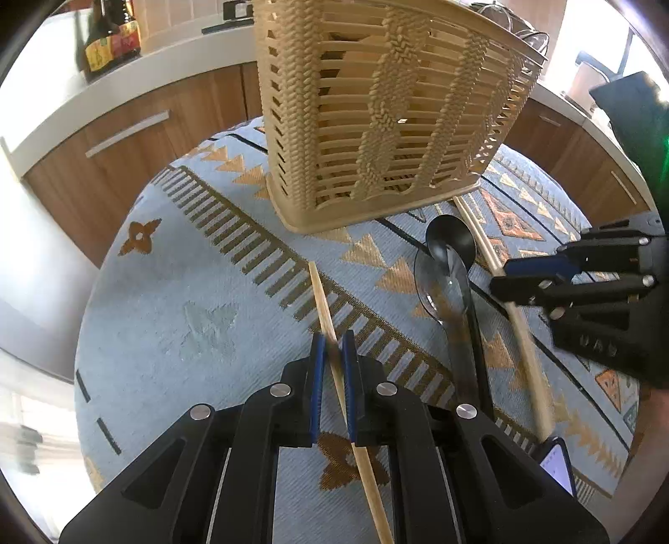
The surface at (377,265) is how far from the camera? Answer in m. approximately 0.156 m
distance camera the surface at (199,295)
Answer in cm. approximately 13.8 cm
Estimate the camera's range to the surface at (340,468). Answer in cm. approximately 10.1 cm
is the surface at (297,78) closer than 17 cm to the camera yes
